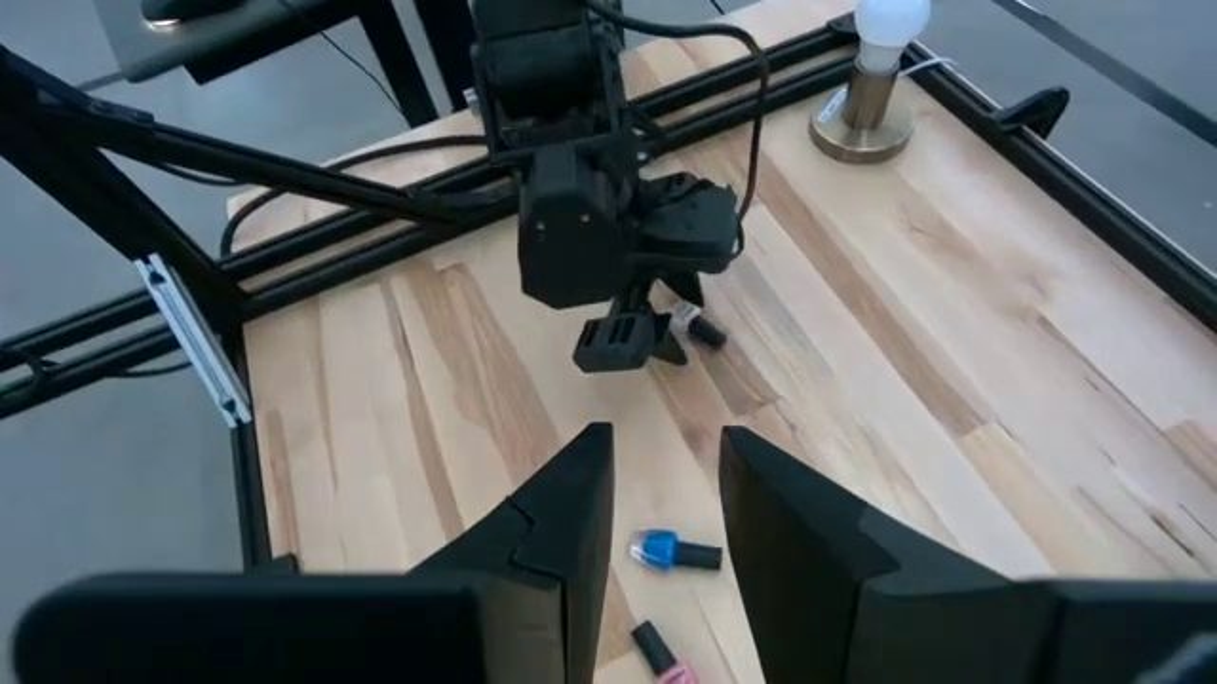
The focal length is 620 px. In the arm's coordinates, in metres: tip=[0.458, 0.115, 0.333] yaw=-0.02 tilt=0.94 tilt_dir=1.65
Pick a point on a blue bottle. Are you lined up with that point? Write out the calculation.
Blue bottle: at (676, 553)
Going straight down, the gripper lands at: (698, 663)
Gap right in the picture ≈ -0.011 m
Gap up in the picture ≈ 0.066 m
Picture right, in the arm's axes = (cos(yaw), sin(yaw)) = (cos(-0.02), sin(-0.02)) = (1.000, -0.020)
Picture up, in the arm's axes = (-sin(yaw), cos(yaw)) = (0.020, 1.000)
Move = gap right × picture right + gap up × picture up = -0.011 × (1.000, -0.020) + 0.066 × (0.020, 1.000) = (-0.010, 0.066) m
Goal = tip + move = (0.458, 0.115) + (-0.010, 0.066) = (0.448, 0.181) m
Length of the move = √((-0.010)² + 0.066²) = 0.067 m
Lined up (within 0.02 m)? 0.067 ≥ 0.02, so no
